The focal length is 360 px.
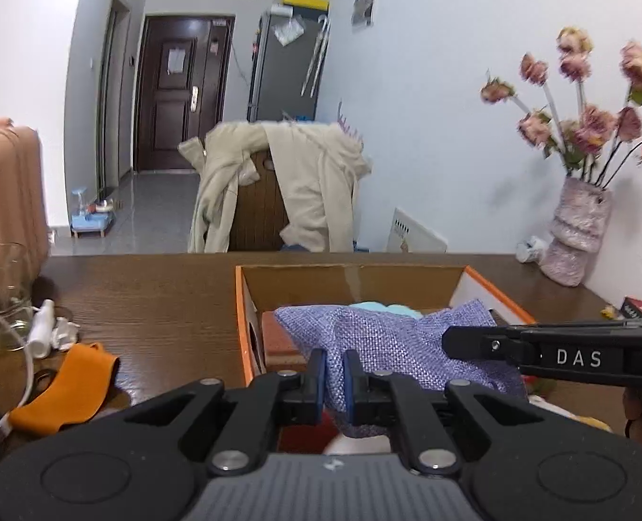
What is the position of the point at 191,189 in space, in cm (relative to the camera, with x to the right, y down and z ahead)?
(-139.5, -77.0, 360.6)

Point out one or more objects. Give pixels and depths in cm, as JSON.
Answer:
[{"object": "orange strap", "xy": [67, 397], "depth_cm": 25.4}, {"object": "dark wooden table", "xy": [147, 305], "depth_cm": 42.6}, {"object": "vase", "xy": [574, 238], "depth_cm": 62.2}]

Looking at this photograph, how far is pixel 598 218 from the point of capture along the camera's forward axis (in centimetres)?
58.6

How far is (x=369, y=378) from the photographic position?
107mm

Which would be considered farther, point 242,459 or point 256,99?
point 256,99

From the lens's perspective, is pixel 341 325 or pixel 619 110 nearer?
pixel 341 325

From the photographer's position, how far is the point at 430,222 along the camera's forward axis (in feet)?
4.49

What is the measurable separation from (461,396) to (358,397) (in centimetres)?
3.0

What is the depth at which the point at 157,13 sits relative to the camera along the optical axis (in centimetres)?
328.5

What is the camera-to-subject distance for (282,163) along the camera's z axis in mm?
1065

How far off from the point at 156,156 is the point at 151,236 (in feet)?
7.34

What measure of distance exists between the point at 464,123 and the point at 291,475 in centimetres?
130.7

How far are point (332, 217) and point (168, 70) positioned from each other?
397.1 cm

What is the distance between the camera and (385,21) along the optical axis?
5.369ft

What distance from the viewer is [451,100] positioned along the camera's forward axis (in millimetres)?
1192

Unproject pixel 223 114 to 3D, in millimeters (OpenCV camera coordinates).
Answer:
(-1254, -1863, 4157)

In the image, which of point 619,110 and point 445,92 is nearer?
point 619,110

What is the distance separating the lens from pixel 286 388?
0.10 metres
